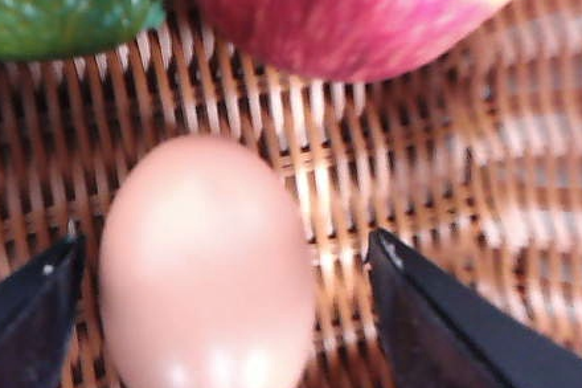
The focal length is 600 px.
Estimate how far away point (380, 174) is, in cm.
15.1
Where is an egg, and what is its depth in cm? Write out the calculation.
Pixel: (208, 285)
Edge pixels: (99, 279), (312, 279)
Span in the image = 312 - 99 = 213 px
True span ≈ 4.1 cm
Distance from the camera = focal length · true span / span in the image = 600 · 4.1 / 213 = 11.5 cm
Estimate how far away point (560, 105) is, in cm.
13.0
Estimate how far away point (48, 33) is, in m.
0.108
